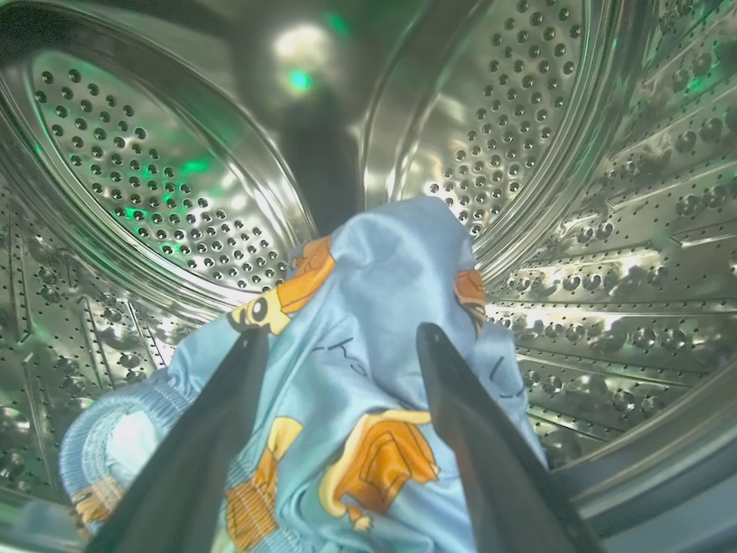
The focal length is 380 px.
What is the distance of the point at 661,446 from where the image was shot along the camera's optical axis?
125mm

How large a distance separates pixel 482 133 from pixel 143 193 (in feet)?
1.03

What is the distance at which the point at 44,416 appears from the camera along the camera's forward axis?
22.3 centimetres

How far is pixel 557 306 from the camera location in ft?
1.02

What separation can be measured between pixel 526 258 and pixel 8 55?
46.1cm

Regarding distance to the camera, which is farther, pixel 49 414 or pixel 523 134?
pixel 523 134

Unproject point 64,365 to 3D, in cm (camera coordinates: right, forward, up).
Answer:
(-21.8, 25.3, -6.4)

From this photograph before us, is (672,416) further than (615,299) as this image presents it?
No

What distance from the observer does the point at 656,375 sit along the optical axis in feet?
0.75

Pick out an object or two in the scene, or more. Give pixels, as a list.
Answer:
- clothes (360, 308)

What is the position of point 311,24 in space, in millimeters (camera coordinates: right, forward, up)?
(-42, 277, 182)

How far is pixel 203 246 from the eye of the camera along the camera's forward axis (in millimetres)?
371

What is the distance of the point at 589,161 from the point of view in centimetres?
34.3

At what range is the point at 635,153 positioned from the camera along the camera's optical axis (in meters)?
0.30

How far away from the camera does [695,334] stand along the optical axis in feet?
0.72

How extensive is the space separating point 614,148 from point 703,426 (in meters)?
0.27

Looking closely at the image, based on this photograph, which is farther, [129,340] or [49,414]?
[129,340]
